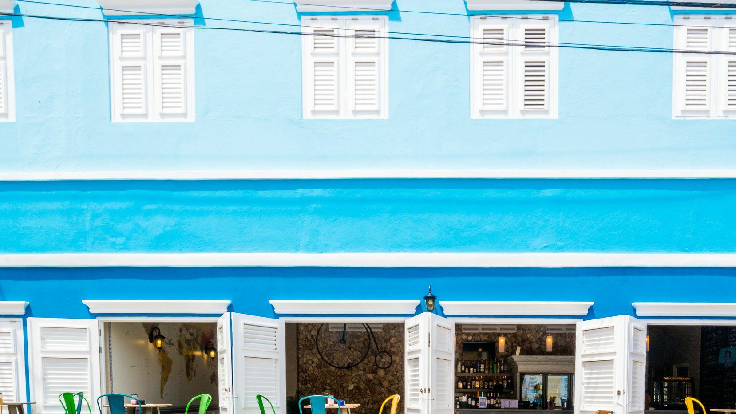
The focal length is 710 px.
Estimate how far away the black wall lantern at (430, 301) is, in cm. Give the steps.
Opposite edges: (430, 287), (428, 312)
True size ≈ 31.1 cm
Size in pixels = √((430 - 428)² + (312 - 287)²) = 25 px
Depth = focal length · true size / size in pixels = 710 · 31.1 / 25 = 883.2 cm
